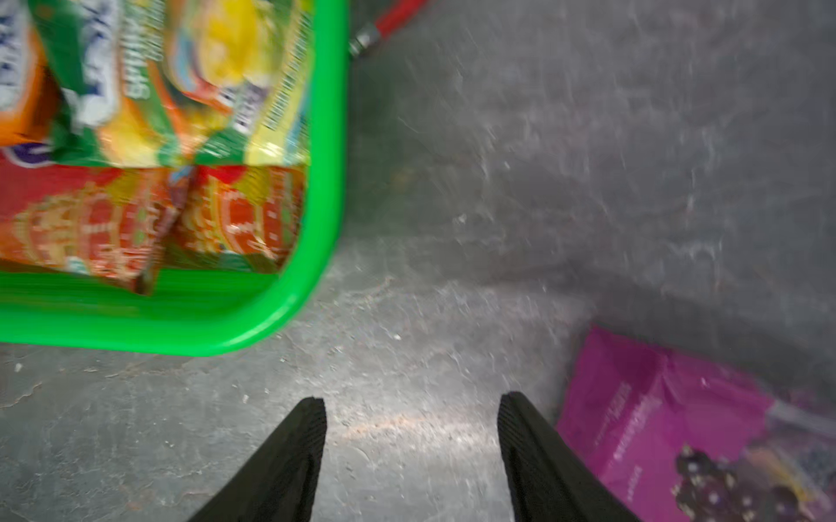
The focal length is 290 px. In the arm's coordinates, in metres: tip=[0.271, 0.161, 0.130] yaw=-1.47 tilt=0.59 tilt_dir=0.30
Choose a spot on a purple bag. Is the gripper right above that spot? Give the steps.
Purple bag: at (695, 446)
Spot straight below the gripper: (434, 349)
Error right in the picture ~ 0.123 m
Error up in the picture ~ -0.026 m
Picture right, in the arm's axes = (cos(yaw), sin(yaw)) = (cos(-1.47), sin(-1.47)) = (0.101, -0.995)
Picture up, in the arm's axes = (-sin(yaw), cos(yaw)) = (0.995, 0.101)
Move = error right * picture right + error up * picture up = 0.123 * (0.101, -0.995) + (-0.026) * (0.995, 0.101) = (-0.013, -0.125) m
Target = tip + move = (0.271, 0.161) + (-0.013, -0.125) = (0.258, 0.036) m
Distance to move = sqrt((-0.013)**2 + (-0.125)**2) = 0.126 m
Lined up (within 0.02 m)? 0.126 >= 0.02, so no
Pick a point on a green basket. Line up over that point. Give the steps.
Green basket: at (207, 312)
Spot straight below the gripper: (434, 349)
Error right in the picture ~ -0.109 m
Error up in the picture ~ 0.028 m
Picture right, in the arm's axes = (cos(yaw), sin(yaw)) = (cos(-1.47), sin(-1.47)) = (0.101, -0.995)
Picture up, in the arm's axes = (-sin(yaw), cos(yaw)) = (0.995, 0.101)
Move = error right * picture right + error up * picture up = -0.109 * (0.101, -0.995) + 0.028 * (0.995, 0.101) = (0.017, 0.111) m
Target = tip + move = (0.271, 0.161) + (0.017, 0.111) = (0.288, 0.272) m
Distance to move = sqrt(0.017**2 + 0.111**2) = 0.112 m
Lined up before the move (within 0.02 m)? 0.112 >= 0.02, so no
